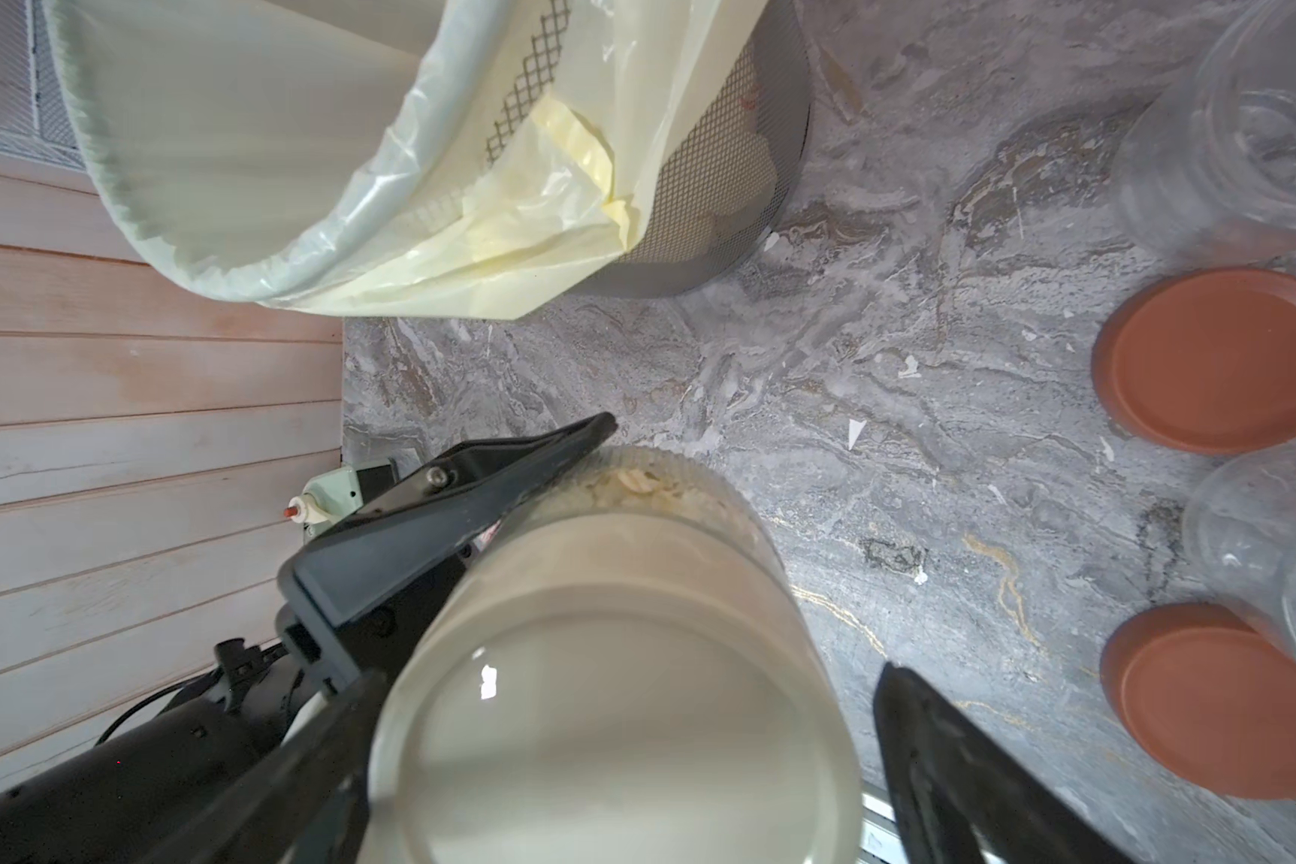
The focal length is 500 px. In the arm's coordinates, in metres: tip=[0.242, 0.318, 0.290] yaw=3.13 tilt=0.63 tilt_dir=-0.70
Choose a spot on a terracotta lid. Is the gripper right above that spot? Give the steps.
Terracotta lid: pixel (1223, 361)
Where the gripper would land: (849, 465)
Error right in the image ≈ 0.166 m
Error up in the image ≈ 0.064 m
Image right, in the arm's axes = (cos(yaw), sin(yaw)) = (cos(3.13), sin(3.13)) = (-1.000, 0.012)
Image up, in the arm's axes = (-sin(yaw), cos(yaw)) = (-0.012, -1.000)
Move = error right × image right + error up × image up = 0.166 × (-1.000, 0.012) + 0.064 × (-0.012, -1.000) = (-0.167, -0.062) m
New position = tip + move = (0.242, 0.318) + (-0.167, -0.062) = (0.075, 0.256) m
Distance to move = √((-0.167)² + (-0.062)²) = 0.178 m
Lined up (within 0.02 m)? 0.178 ≥ 0.02, so no
